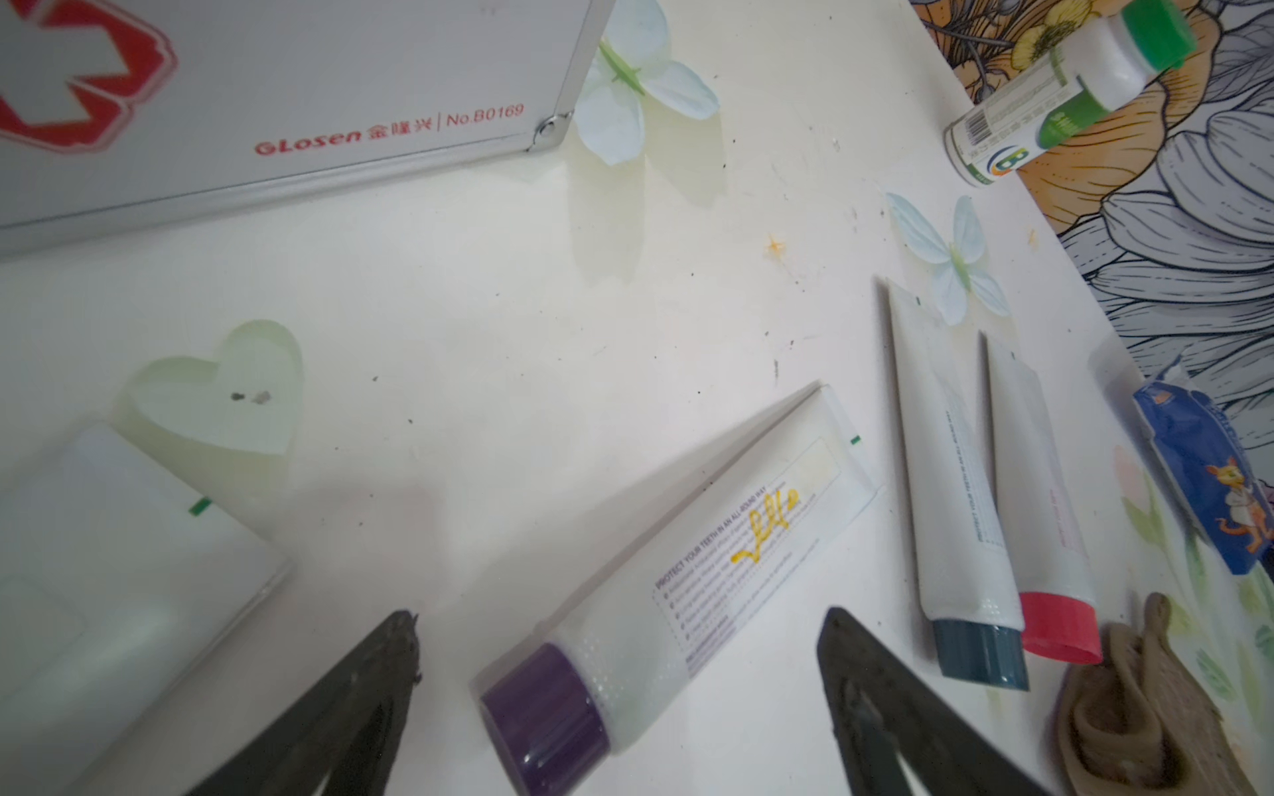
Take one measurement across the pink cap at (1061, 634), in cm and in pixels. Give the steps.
True size ≈ 2.7 cm
Edges: (1061, 596), (1061, 660)
Size in pixels = 660 − 596 = 64 px
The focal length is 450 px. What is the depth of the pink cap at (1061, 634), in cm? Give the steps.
Depth = focal length × true size / size in pixels = 450 × 2.7 / 64 = 19.0 cm
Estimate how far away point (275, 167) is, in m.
0.109
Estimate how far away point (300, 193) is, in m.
0.120
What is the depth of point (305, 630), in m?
0.103
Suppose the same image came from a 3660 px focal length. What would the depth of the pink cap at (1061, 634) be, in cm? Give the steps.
Depth = focal length × true size / size in pixels = 3660 × 2.7 / 64 = 154.4 cm
